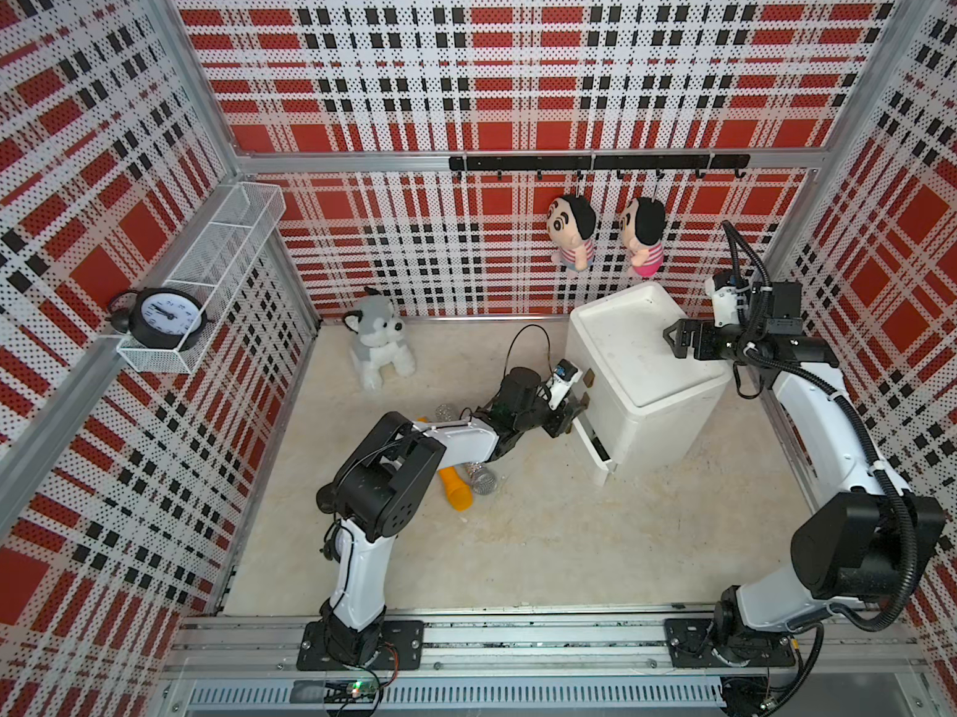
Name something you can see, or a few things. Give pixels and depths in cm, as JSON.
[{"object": "aluminium base rail", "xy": [475, 661], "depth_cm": 74.0}, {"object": "black alarm clock in basket", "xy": [165, 317], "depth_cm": 64.9}, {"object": "pink-dressed plush doll", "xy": [642, 223], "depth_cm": 93.7}, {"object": "grey white husky plush", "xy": [375, 349], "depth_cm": 102.7}, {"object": "blue-shorts plush doll", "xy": [572, 220], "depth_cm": 93.0}]
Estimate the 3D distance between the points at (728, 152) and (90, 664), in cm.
132.7
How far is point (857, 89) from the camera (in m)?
0.822
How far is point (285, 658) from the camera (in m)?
0.740
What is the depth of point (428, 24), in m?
0.751
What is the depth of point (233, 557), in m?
0.891
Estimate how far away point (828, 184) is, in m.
0.935
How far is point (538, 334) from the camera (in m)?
0.812
